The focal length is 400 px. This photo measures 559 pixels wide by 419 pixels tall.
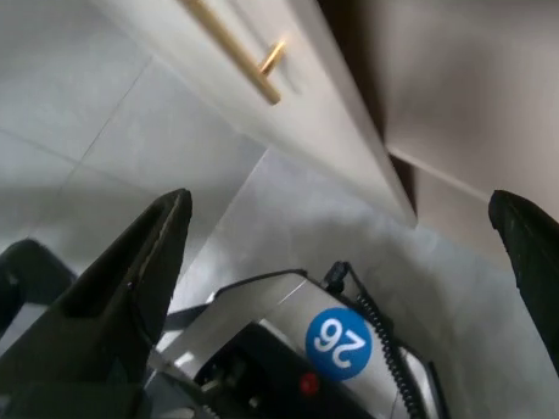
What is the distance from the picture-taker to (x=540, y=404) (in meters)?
0.58

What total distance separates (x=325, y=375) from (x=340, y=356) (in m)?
0.04

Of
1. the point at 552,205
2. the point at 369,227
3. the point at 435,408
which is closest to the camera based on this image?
the point at 552,205

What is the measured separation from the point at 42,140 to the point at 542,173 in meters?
0.63

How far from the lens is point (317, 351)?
0.60 m

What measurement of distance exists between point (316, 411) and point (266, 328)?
14.1 cm

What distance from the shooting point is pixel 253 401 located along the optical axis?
61.9 cm

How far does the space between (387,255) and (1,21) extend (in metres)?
0.68

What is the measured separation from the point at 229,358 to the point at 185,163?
1.259ft

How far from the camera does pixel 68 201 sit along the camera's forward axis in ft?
2.24

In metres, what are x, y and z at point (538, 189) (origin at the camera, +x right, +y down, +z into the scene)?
(0.225, -0.017, 0.325)

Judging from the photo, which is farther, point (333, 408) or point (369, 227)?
point (369, 227)

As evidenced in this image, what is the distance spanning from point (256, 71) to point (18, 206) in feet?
1.76

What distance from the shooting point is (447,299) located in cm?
68.4

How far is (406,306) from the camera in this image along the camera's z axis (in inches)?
27.87

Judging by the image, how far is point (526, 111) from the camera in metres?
0.34

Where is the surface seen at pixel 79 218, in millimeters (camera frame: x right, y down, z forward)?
(-344, 16, 719)

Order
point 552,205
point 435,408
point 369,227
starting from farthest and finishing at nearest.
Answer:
point 369,227 > point 435,408 > point 552,205

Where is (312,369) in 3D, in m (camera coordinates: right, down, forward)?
(0.051, 0.242, 0.598)

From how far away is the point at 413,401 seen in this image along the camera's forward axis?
1.747 ft

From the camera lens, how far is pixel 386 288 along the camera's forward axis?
73.8 cm
